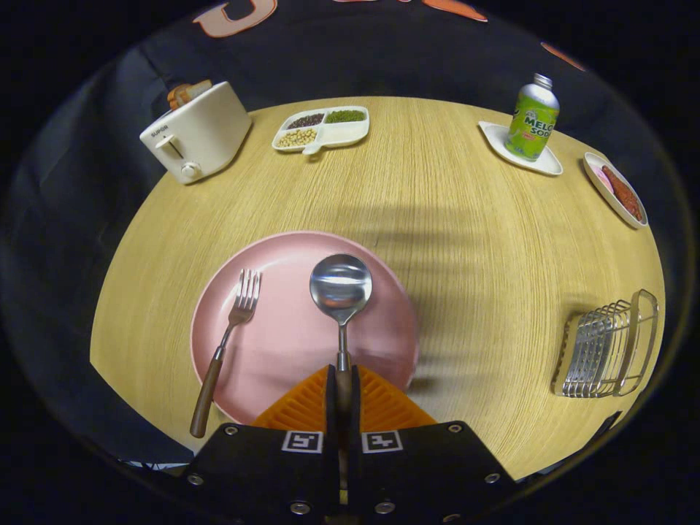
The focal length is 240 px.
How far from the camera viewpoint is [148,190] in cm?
69.3

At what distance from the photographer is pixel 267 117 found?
462mm

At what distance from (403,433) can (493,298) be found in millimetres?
179

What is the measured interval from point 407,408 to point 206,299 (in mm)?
207

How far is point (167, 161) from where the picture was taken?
28.7 centimetres

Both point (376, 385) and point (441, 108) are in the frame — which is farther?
point (441, 108)

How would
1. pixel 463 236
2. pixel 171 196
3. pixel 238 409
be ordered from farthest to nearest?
1. pixel 171 196
2. pixel 463 236
3. pixel 238 409

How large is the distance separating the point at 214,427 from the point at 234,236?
268 mm

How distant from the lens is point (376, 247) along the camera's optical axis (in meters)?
0.240

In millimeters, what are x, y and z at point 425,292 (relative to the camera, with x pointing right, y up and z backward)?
(69, -31, -210)

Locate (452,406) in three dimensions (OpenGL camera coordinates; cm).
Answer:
(9.0, -14.0, -15.6)

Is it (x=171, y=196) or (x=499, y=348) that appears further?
(x=171, y=196)

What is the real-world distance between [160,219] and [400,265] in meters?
0.425

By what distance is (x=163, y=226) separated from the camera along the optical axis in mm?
323

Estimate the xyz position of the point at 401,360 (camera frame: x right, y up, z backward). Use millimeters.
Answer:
(41, -88, -171)

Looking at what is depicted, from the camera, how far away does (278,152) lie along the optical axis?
0.358m

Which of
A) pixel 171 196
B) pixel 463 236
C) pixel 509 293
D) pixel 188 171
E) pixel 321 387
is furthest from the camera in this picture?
pixel 171 196

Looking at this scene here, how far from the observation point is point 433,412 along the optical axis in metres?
0.157

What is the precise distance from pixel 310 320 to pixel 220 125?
39.0 centimetres

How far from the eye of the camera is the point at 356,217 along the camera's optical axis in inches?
10.27

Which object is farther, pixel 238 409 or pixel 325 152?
pixel 325 152

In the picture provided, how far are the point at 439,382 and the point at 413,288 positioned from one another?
0.102 meters

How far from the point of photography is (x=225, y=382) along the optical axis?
0.586 ft
